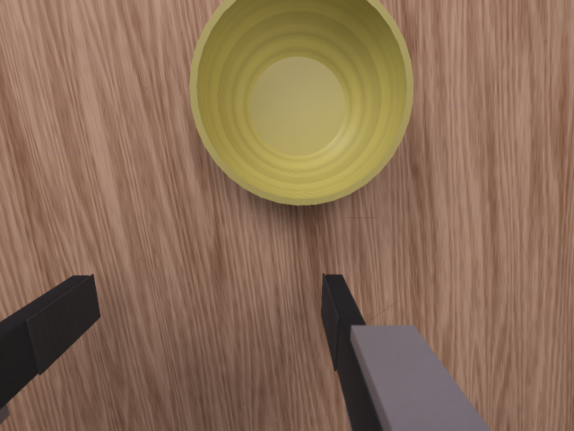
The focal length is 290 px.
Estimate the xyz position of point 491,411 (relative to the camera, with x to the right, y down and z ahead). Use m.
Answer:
(0.134, 0.128, 0.189)

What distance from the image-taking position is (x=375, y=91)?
0.461 ft

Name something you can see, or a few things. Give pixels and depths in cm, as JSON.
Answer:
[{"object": "bowl", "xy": [301, 95], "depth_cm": 15.0}]

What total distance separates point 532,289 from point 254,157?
0.185m

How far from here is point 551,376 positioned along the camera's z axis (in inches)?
7.37

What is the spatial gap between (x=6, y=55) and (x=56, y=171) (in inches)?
2.34

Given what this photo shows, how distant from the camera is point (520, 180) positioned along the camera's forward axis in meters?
0.166

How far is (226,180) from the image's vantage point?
0.159 meters

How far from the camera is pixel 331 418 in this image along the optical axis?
0.185 metres

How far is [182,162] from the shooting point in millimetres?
156

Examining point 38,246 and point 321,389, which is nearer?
point 38,246

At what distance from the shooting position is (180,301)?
168 mm

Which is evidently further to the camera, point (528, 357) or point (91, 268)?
point (528, 357)

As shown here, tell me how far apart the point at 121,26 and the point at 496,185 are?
218mm

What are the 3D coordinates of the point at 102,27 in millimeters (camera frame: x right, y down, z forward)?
(-92, -94, 145)

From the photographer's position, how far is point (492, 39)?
15.4cm

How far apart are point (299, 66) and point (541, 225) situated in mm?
167
